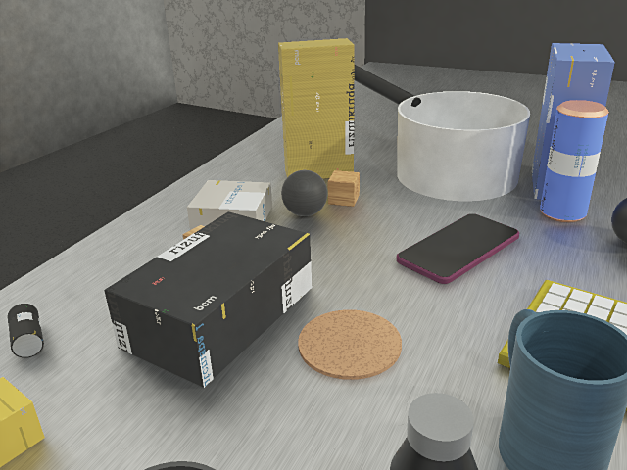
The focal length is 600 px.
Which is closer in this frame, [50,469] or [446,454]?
[446,454]

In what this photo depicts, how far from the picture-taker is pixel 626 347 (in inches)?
14.83

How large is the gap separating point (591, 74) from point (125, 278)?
54.9cm

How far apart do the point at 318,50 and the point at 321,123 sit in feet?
0.32

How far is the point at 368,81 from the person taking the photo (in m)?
0.90

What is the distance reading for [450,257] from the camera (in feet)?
2.09

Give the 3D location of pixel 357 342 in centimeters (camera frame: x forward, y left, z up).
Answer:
(52.5, -3.8, -9.3)

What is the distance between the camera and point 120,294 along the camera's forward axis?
496mm

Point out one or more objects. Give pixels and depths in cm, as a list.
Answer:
- box (317, 105): 79.4 cm
- mug (557, 403): 35.7 cm
- ball (304, 193): 71.1 cm
- battery (24, 331): 51.7 cm

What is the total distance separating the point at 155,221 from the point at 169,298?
0.912 ft

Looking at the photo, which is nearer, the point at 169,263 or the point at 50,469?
the point at 50,469

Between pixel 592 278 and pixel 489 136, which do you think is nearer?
pixel 592 278

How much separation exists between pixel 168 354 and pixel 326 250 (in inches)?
9.38

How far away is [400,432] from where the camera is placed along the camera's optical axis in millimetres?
441

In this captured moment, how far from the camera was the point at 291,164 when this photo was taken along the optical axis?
0.83 metres

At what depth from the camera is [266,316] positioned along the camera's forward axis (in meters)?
0.55

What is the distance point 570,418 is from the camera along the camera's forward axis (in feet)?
1.17

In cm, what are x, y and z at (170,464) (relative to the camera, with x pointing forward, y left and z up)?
(29.8, 7.0, -11.3)
